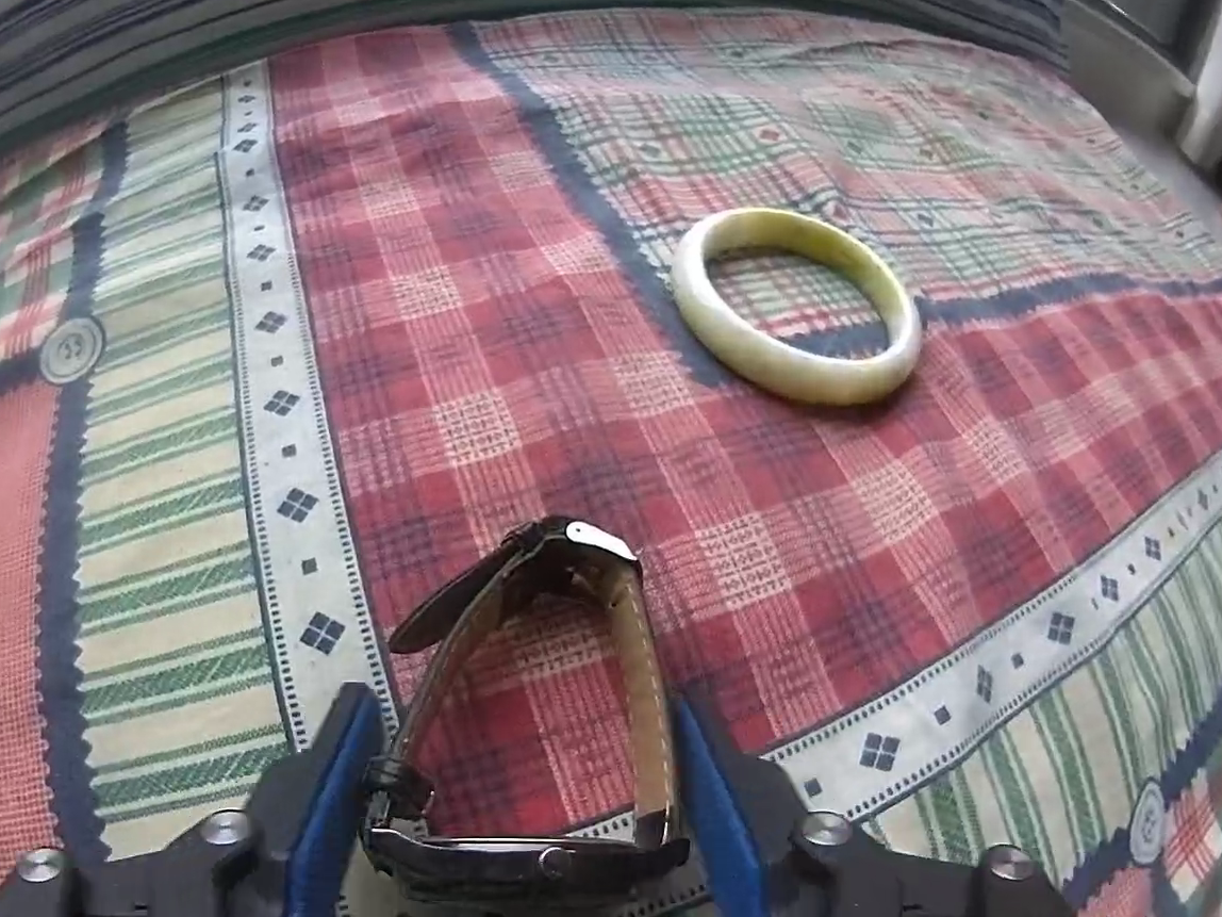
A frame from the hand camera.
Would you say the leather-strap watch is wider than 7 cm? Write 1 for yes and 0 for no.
0
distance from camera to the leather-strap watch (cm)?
12.5 cm.
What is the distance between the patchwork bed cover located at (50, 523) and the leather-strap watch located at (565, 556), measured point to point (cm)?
13.3 cm.
